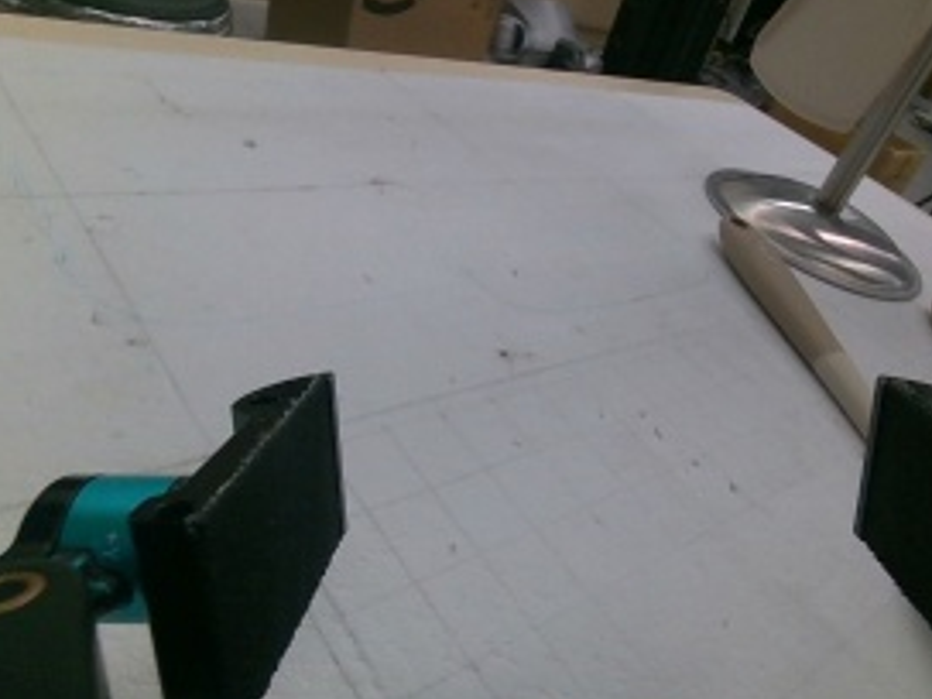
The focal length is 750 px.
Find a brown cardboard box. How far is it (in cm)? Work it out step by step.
Position in the image: (395, 15)
Edges: (268, 18), (495, 18)
Size in pixels = 495 - 268 = 227 px
Physical size ≈ 57.3 cm
Depth = focal length * physical size / size in pixels = 750 * 57.3 / 227 = 189.3 cm
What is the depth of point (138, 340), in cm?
20.9
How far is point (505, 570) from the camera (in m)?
0.19
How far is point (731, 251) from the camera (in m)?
0.38
